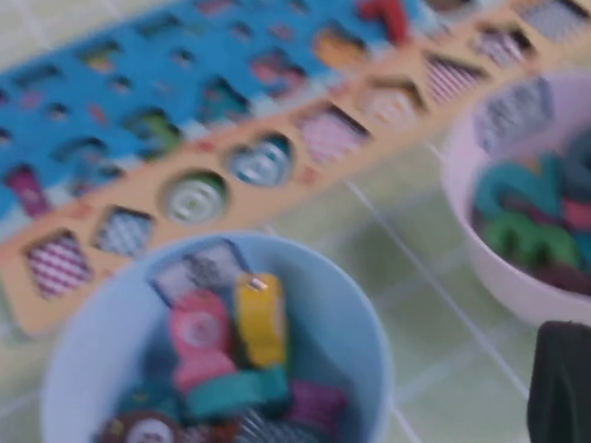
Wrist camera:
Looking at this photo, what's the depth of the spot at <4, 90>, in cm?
42.6 cm.

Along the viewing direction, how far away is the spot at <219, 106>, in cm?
39.9 cm.

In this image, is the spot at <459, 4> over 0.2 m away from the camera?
Yes.

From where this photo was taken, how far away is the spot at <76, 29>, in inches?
18.2 in.

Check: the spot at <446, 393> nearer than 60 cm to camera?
Yes.

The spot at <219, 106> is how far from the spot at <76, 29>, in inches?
5.0 in.

